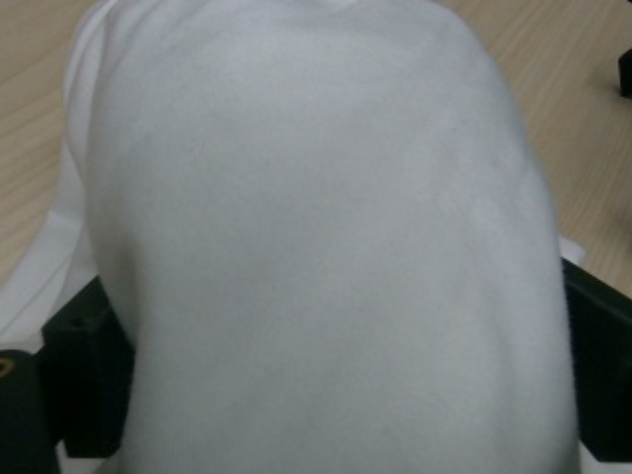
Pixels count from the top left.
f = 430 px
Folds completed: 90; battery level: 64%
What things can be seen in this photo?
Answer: A white cloth, the black gripper parts at the sides, a light wood-grain surface and a small dark object near the right edge are in view.
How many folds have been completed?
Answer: 90 folds have been completed.
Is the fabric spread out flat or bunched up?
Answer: The fabric is bunched up rather than spread out flat.
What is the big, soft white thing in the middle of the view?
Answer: It is a piece of plain white cloth.
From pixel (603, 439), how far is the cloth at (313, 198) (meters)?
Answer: Somewhere around 0.066 meters.
